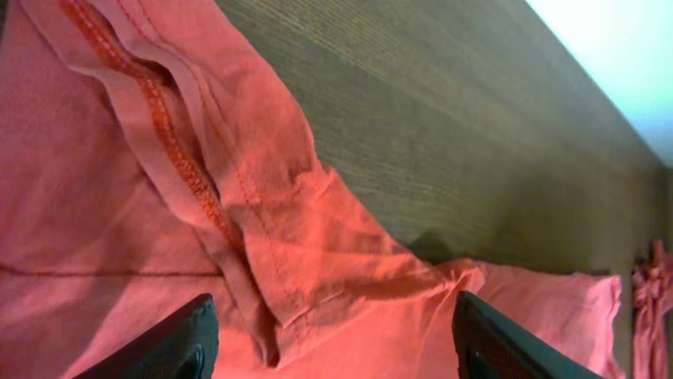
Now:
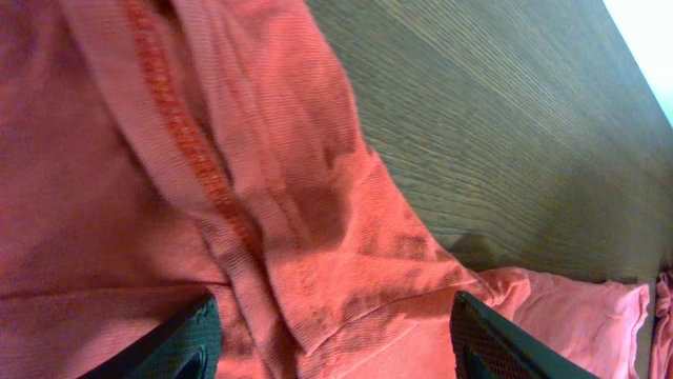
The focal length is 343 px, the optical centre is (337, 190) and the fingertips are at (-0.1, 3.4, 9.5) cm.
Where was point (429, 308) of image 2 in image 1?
[387, 293]
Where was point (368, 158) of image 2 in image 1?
[325, 174]
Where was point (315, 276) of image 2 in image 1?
[287, 267]
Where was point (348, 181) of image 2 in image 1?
[310, 193]
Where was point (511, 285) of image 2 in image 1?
[463, 274]
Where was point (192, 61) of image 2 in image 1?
[187, 114]
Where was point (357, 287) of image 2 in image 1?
[324, 276]
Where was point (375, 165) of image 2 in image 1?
[333, 179]
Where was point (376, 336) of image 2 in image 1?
[342, 314]
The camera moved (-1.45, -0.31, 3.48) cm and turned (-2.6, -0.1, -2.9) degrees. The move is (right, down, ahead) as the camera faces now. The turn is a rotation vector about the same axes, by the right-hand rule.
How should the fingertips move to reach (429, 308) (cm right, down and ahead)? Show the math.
Match in image 1: (387, 293)
Lens distortion: small
With the camera's turn undone = (387, 293) rotated by (2.6, 0.1, 2.9) degrees = (382, 279)
Parallax in x = 382 - 429 = -47 px
Pixels from centre = 382 - 337 = 45 px
Depth = (focal length * move right - pixels from centre * move ahead) / parallax = (343 * (-1.45) - 45 * 3.48) / (-47) = (-497.35 - 156.6) / (-47) = -653.95 / (-47) = 13.9 cm
Right of the camera = (x - centre x) * depth / focal length = (429 - 337) * 13.9 / 343 = 3.7 cm
Down from the camera = (y - centre y) * depth / focal length = (308 - 190) * 13.9 / 343 = 4.8 cm
From the fingertips = (right, down, depth) - fingertips = (3.7, 4.8, 13.9) - (-0.1, 3.4, 9.5) = (3.8, 1.4, 4.4) cm
Between the fingers? no
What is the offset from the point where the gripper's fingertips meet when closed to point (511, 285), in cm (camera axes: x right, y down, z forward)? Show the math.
Match in image 1: (463, 274)
Lens distortion: small
With the camera's turn undone = (463, 274) rotated by (2.6, 0.1, 2.9) degrees = (458, 264)
Parallax in x = 458 - 511 = -53 px
Pixels from centre = 458 - 337 = 121 px
Depth = (focal length * move right - pixels from centre * move ahead) / parallax = (343 * (-1.45) - 121 * 3.48) / (-53) = (-497.35 - 421.08) / (-53) = -918.43 / (-53) = 17.3 cm
Right of the camera ≈ 8.9 cm
Down from the camera ≈ 4.9 cm
From the fingertips = (right, down, depth) - fingertips = (8.9, 4.9, 17.3) - (-0.1, 3.4, 9.5) = (9.0, 1.5, 7.8) cm
Between the fingers? no
